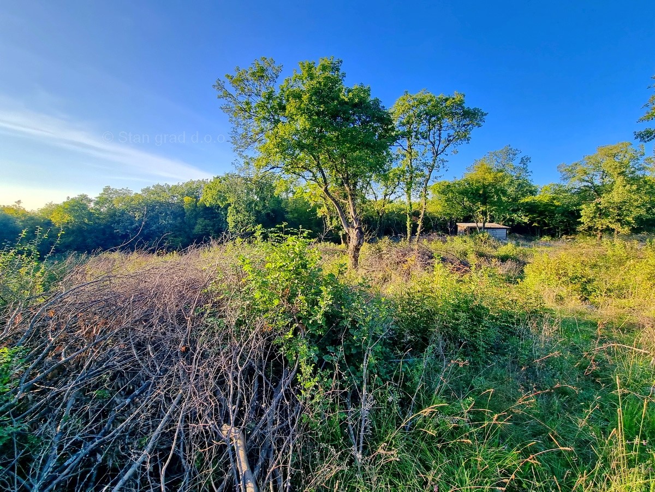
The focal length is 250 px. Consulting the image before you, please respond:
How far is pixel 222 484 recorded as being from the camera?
1.65m

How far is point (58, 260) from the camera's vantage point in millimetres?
4617

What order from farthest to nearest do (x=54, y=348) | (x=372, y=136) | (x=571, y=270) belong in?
1. (x=372, y=136)
2. (x=571, y=270)
3. (x=54, y=348)

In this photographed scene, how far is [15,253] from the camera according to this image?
3.98 m

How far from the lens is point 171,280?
320 centimetres

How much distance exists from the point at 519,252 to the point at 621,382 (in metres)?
12.7

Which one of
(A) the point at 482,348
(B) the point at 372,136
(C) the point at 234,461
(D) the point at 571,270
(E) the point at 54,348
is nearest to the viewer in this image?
(C) the point at 234,461

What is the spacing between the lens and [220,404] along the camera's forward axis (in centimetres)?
204

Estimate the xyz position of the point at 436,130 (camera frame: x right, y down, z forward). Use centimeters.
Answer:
(587, -616, 1345)

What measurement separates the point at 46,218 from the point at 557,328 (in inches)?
728

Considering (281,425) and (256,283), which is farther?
(256,283)

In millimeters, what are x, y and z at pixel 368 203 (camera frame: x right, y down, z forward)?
(1996, -2103, 12305)

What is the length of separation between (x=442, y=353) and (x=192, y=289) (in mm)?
2988

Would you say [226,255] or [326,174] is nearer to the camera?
[226,255]

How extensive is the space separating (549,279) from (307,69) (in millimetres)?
9806

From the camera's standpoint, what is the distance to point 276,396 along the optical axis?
2.10m

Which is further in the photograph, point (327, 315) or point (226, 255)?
point (226, 255)

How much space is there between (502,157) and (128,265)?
36.2 meters

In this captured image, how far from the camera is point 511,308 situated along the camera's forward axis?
12.4 feet

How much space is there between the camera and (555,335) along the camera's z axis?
12.0 feet

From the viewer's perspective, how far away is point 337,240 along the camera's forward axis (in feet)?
78.6

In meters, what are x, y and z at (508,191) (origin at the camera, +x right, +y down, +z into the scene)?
(16.73, -5.01, 23.11)

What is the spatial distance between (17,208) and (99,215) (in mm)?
3259
